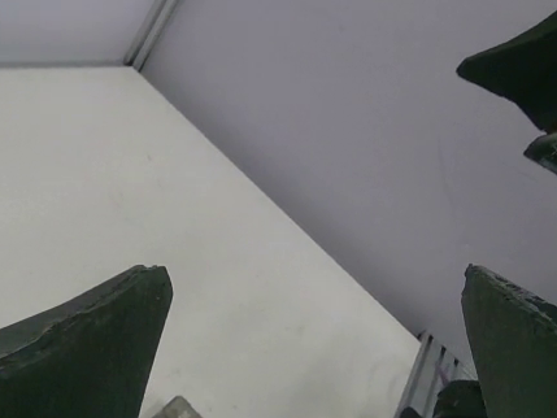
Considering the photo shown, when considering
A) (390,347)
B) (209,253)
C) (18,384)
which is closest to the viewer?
(18,384)

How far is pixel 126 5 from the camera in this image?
85.0 centimetres

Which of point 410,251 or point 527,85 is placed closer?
point 527,85

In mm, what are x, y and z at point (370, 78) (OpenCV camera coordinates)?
(146, -206, 798)

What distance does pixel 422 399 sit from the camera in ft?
2.356

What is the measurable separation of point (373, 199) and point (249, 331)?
34.3 centimetres

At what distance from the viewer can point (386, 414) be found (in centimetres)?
64.9

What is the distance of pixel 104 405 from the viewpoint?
0.110 m

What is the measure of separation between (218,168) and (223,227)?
14.4cm

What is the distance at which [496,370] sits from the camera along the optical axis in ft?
0.375

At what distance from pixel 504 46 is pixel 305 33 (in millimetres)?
499

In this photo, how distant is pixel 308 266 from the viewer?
79.5cm

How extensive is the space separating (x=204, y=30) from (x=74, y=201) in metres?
0.427

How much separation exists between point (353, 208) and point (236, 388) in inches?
16.27

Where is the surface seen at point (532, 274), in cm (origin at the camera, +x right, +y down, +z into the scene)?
(40.2, 10.3, 77.6)

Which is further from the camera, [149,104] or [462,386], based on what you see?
[149,104]

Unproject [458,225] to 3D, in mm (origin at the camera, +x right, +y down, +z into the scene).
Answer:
(291, 26, 803)

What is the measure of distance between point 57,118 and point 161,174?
15.4 centimetres

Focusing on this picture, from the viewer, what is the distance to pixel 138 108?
2.757 feet

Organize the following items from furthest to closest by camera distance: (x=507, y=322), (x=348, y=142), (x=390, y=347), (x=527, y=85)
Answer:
(x=348, y=142), (x=390, y=347), (x=527, y=85), (x=507, y=322)

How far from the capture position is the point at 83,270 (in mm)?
545

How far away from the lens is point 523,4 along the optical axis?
2.244ft

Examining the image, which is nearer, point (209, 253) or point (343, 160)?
point (209, 253)
